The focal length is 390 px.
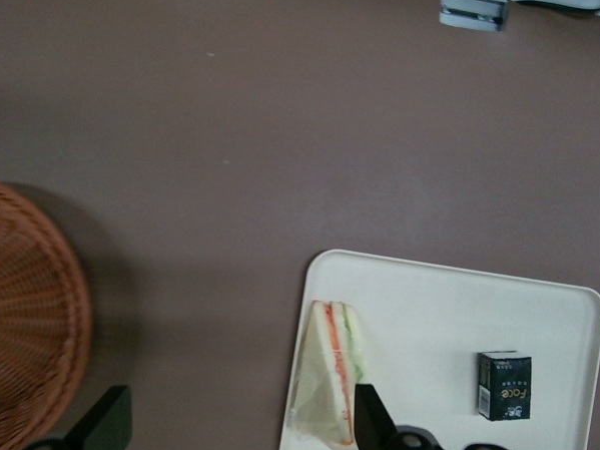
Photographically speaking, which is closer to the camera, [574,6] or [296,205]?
[296,205]

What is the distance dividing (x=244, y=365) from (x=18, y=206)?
274 mm

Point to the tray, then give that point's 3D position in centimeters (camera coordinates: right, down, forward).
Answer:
(425,299), at (14.7, 8.7, 45.5)

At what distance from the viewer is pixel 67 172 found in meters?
0.41

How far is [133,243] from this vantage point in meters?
0.42

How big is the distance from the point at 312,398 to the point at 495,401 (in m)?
0.21

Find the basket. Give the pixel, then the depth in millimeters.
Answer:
(24, 319), 390 millimeters

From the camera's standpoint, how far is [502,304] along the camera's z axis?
0.47m

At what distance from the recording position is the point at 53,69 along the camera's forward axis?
1.349 ft

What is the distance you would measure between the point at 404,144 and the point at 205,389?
0.36 meters

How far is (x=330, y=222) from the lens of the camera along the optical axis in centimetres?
44.5

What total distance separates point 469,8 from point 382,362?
0.43 m

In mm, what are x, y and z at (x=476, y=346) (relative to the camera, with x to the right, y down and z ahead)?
(211, 146, 462)

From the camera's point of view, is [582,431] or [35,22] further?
[582,431]

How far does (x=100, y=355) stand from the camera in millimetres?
413

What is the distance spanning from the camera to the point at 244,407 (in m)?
0.43

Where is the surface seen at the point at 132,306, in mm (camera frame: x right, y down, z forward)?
(-182, 88, 418)

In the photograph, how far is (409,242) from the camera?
17.91 inches
